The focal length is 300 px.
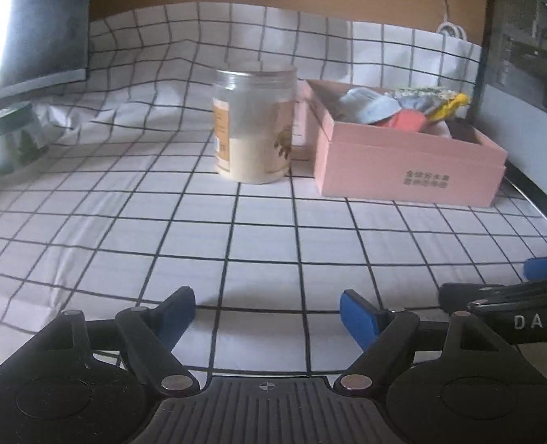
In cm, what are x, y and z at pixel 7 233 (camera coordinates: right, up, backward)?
(-23.6, -1.0, -19.3)

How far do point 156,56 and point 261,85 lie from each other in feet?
0.860

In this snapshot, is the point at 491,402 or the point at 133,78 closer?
the point at 491,402

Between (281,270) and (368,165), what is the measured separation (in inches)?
4.84

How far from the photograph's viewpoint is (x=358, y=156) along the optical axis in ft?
0.798

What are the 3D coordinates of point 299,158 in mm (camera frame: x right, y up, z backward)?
(29, 69, -326)

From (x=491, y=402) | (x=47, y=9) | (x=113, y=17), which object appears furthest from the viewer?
(x=113, y=17)

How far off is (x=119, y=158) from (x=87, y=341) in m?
0.295

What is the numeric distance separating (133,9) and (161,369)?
502 mm

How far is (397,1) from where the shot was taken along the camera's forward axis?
1.146ft

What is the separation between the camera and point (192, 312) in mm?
138

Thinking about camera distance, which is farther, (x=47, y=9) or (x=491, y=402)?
(x=47, y=9)

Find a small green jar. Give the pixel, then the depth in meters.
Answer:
(16, 140), 0.232 meters

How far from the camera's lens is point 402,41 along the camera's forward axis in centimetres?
37.1

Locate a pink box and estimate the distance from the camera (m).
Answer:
[407,164], 0.247 m

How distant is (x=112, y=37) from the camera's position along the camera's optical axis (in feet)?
1.180

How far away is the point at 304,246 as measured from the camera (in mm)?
213

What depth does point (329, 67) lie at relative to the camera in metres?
0.408

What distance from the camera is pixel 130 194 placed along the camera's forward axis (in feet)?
0.828

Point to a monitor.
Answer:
[1,22]
